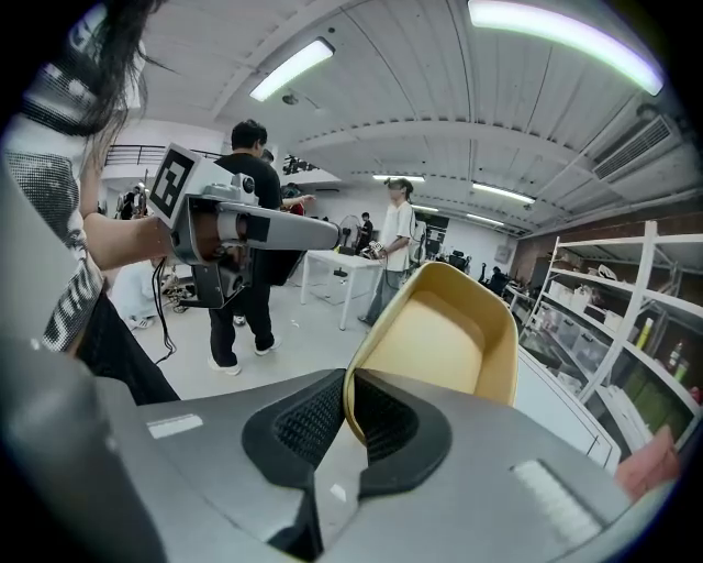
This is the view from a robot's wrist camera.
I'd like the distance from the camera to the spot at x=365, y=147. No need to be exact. ~290 centimetres
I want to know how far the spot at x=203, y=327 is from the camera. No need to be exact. ~135 centimetres
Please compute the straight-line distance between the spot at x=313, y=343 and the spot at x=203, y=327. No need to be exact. ~118 centimetres
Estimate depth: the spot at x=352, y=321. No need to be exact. ~213 centimetres
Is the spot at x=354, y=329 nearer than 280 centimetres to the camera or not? yes
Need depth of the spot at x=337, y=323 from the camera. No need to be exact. ~202 centimetres
